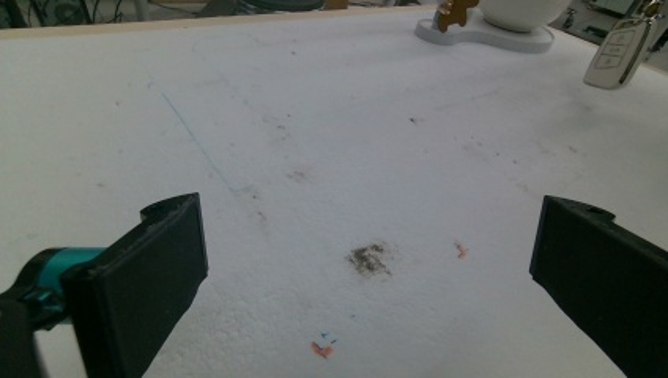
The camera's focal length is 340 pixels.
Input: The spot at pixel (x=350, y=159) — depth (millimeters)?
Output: 243
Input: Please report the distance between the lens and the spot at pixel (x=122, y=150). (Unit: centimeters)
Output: 21.5
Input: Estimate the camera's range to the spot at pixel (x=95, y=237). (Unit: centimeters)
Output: 16.7
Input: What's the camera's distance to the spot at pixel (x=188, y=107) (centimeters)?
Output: 26.0
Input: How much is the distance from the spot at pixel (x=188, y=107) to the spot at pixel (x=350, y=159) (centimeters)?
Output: 13.1
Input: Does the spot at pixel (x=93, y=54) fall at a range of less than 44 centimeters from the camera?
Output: yes
